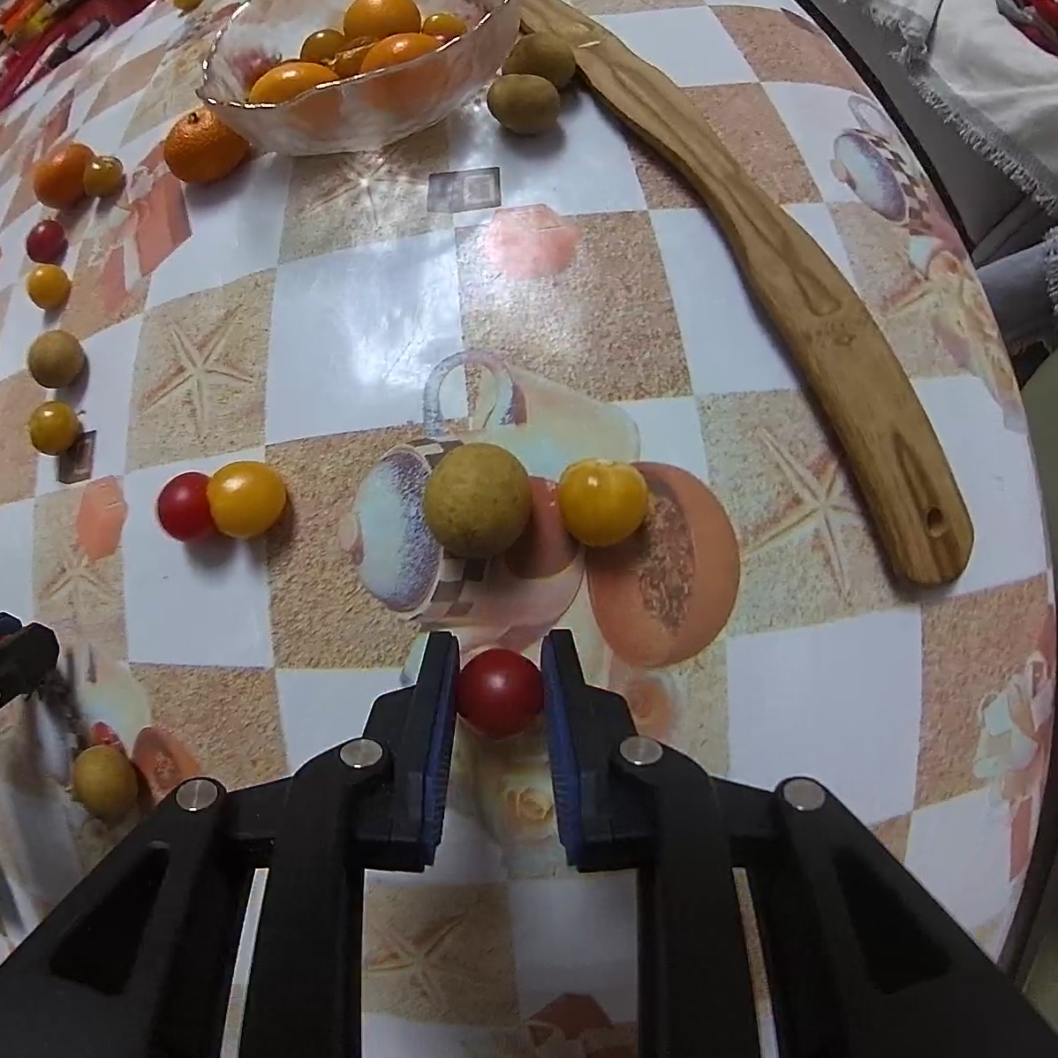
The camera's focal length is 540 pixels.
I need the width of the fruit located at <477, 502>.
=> 2.6 centimeters
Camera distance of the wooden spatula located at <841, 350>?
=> 12.4 centimeters
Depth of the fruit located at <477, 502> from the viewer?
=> 12.0 centimeters
